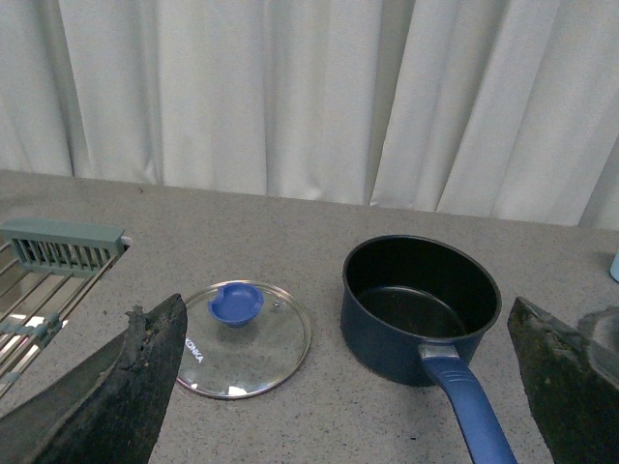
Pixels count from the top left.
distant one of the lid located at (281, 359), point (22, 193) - point (22, 193)
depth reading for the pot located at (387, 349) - 0.378 m
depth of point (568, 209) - 0.696 m
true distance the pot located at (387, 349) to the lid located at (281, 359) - 0.117 m
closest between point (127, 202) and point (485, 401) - point (485, 401)
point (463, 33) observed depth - 0.566 m
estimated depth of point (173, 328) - 0.088 m
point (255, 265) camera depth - 0.559 m
